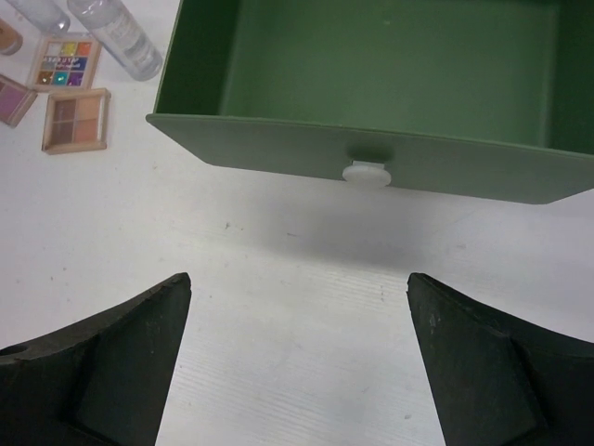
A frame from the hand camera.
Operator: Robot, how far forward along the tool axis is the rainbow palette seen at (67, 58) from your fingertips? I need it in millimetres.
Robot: Approx. 334 mm
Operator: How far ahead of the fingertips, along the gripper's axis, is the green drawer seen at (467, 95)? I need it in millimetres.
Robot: Approx. 100 mm
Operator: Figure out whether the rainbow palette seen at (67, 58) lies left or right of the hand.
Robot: Left
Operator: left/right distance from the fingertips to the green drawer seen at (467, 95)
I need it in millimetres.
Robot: Right 92 mm
